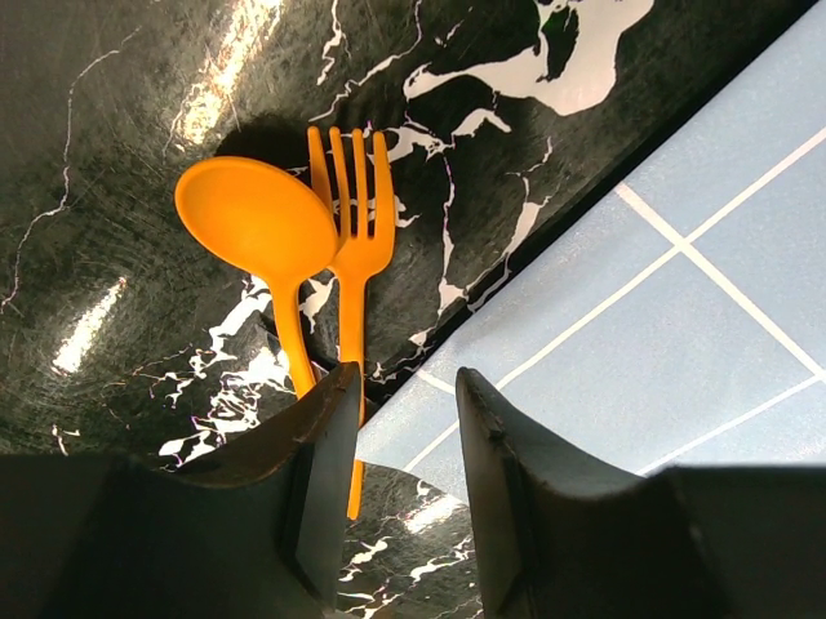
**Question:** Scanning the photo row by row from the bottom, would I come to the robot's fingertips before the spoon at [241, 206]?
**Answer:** Yes.

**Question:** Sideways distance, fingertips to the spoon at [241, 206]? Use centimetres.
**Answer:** 4.1 centimetres to the left, roughly.

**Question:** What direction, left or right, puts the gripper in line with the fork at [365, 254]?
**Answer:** Left.

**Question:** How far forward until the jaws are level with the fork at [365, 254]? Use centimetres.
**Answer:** About 2.4 centimetres.

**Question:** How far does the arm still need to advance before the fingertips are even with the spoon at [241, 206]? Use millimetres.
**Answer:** Looks like 19 millimetres.

